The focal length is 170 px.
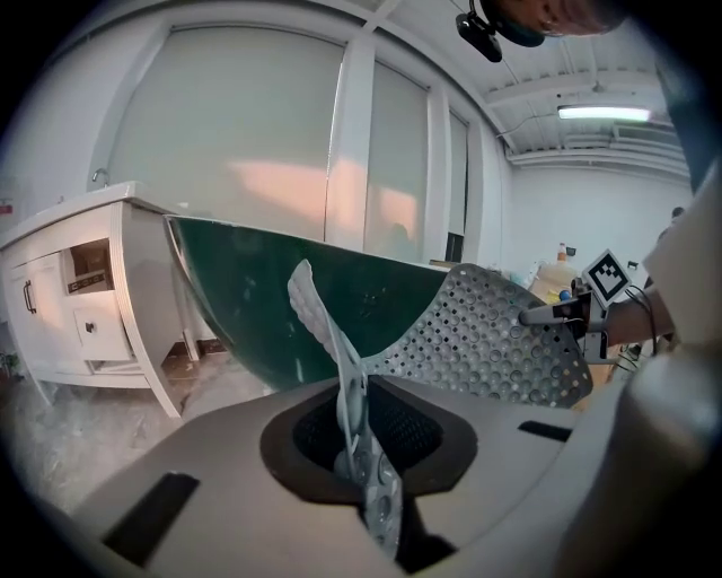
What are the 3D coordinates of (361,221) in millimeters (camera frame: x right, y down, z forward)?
(-1, -452, 1092)

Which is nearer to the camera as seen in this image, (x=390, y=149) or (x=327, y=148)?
(x=327, y=148)

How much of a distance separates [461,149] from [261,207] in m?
2.52

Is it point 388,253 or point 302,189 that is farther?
point 388,253

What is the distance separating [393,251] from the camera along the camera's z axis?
1.49 metres

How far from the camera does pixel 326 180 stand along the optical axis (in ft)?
3.45

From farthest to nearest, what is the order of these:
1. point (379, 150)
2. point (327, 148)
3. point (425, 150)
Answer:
point (425, 150) > point (379, 150) > point (327, 148)

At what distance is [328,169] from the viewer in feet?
3.39

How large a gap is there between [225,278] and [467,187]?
2708 millimetres

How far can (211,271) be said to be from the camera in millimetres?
238

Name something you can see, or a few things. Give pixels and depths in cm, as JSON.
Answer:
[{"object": "green tub wall", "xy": [257, 303], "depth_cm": 27.0}]

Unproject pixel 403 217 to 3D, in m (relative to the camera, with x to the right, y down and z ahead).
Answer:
(0.378, -0.656, 1.458)

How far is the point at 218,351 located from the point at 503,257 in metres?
3.83

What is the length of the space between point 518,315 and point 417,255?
1.50m

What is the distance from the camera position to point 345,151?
36.26 inches

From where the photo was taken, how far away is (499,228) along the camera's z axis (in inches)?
84.90

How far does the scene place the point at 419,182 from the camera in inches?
57.34

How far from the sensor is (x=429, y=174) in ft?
4.82
